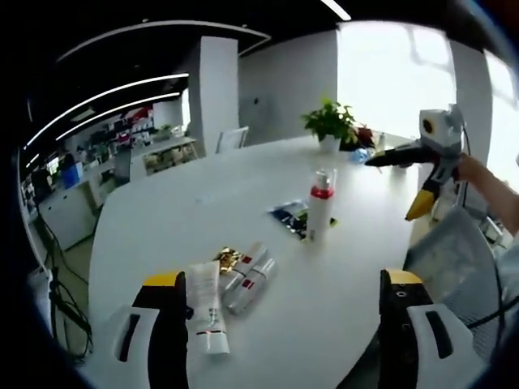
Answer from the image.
For this image, determine the depth of the potted plant at (x=332, y=121). Report lengths in inches. No need to be exact. Format: JSON -> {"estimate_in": 37}
Does the white bottle at (x=321, y=194) surpass 0.84 inches in width? Format: JSON -> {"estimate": true}
How much distance lies between the white bottle at (x=321, y=194) and the potted plant at (x=332, y=121), point to point? Report lengths in inches. No need to be exact. Format: JSON -> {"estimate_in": 33}
Find the depth of the white bottle at (x=321, y=194). Report lengths in inches. No need to be exact. Format: JSON -> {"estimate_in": 12}
